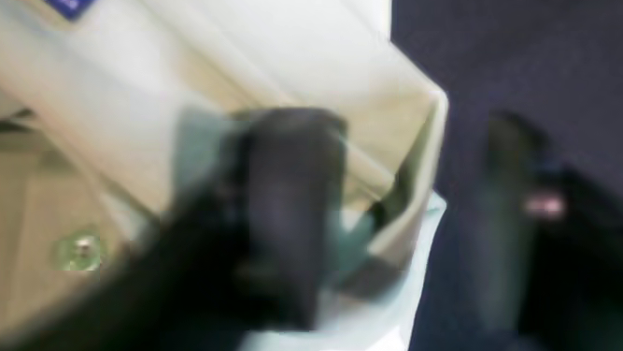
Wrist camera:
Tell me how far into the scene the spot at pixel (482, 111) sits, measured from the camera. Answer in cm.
That's 16.4 cm.
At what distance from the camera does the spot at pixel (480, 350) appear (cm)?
18.1 cm from the camera.
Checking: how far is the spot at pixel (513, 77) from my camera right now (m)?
It's about 0.161 m away.
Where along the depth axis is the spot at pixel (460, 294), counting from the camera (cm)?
Roughly 17.7 cm from the viewpoint.
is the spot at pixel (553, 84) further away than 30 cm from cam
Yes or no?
no
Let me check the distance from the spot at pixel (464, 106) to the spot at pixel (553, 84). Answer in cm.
My estimate is 3.1 cm.
